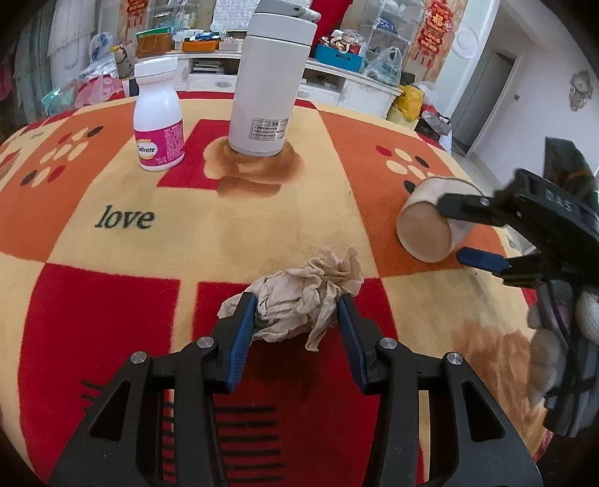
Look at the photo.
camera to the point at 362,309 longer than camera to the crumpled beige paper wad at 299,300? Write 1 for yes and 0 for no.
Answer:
1
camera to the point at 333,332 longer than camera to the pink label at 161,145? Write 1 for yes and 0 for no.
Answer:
0
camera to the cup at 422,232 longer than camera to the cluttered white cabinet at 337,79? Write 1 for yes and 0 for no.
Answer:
0
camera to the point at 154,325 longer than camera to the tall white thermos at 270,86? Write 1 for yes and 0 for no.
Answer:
0
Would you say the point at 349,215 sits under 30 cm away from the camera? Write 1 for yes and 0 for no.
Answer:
1
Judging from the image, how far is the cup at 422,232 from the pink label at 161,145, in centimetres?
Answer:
About 23 cm apart.
